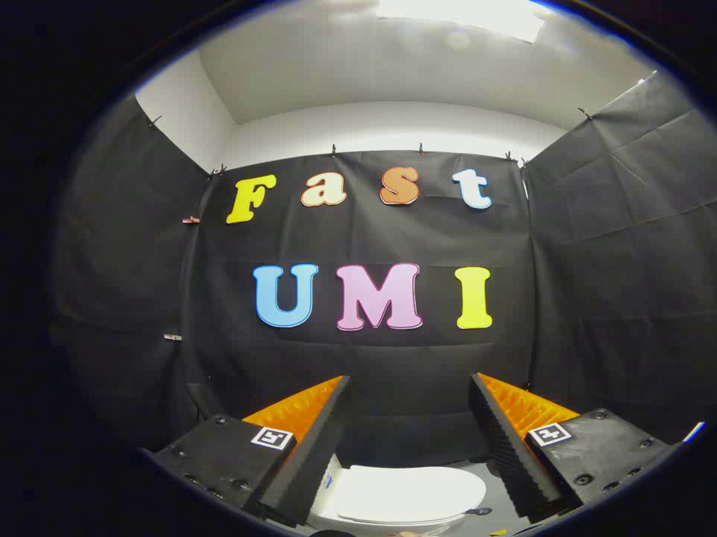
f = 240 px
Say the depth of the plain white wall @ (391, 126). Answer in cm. 173.5 cm or so.
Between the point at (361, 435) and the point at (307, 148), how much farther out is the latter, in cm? Something like 93.0 cm.
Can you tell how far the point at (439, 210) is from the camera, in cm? I'd estimate 108.7 cm.
